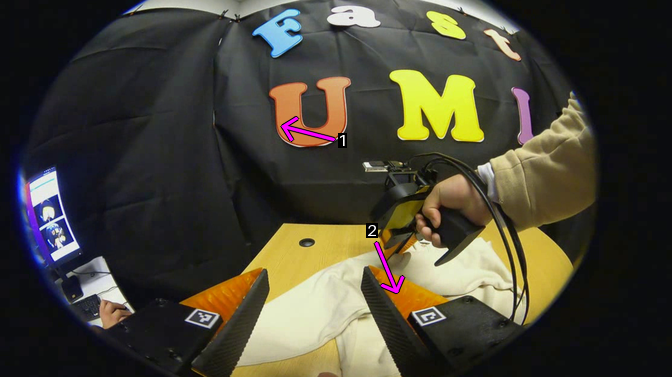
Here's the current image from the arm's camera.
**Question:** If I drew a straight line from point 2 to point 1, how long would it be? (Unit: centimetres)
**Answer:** about 69.6 cm

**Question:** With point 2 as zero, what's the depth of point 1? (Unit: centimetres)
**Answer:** about 56.1 cm

